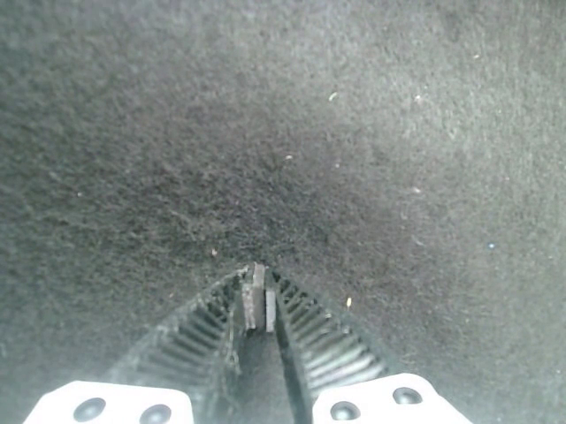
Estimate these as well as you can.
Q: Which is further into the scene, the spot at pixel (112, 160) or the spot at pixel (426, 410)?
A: The spot at pixel (112, 160)
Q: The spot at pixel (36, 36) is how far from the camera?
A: Approximately 4.2 inches
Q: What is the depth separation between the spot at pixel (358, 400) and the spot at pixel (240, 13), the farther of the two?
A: Approximately 1.2 inches
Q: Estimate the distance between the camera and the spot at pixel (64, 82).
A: Approximately 4.4 inches
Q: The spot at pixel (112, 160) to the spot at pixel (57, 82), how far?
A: Approximately 1.0 inches
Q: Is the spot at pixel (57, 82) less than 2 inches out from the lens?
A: No
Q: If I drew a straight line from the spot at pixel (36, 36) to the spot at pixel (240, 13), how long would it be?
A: Approximately 2.2 inches
